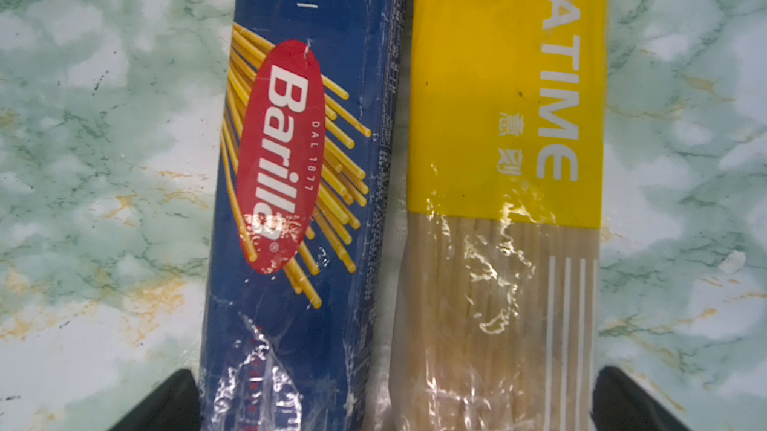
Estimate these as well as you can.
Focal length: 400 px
### If a pan meant to centre the yellow bag @ 504,57 went the wrong way, which edge of the view would the yellow bag @ 504,57 drift toward, left or right?
Right

### Which border of the frame, right or left, lies furthest from the yellow bag @ 504,57?
Left

